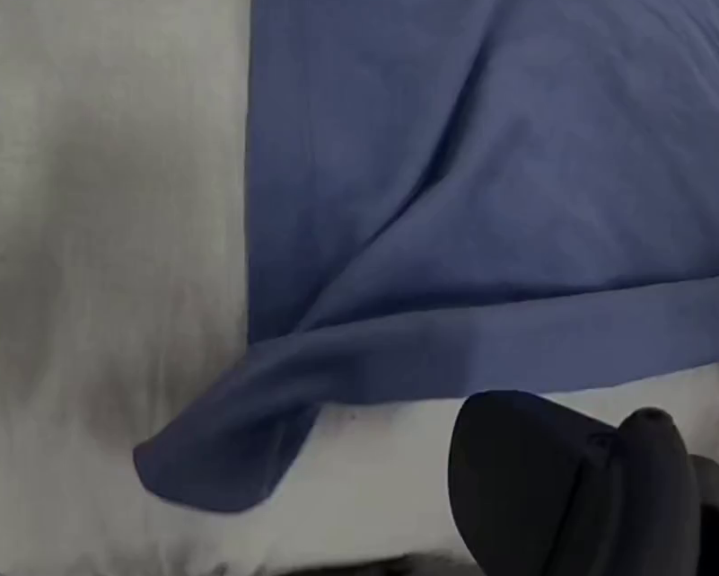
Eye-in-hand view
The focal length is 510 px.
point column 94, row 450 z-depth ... 5 in.
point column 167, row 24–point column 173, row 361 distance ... 4 in.
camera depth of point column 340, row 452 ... 6 in.
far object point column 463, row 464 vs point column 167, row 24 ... Point column 167, row 24.
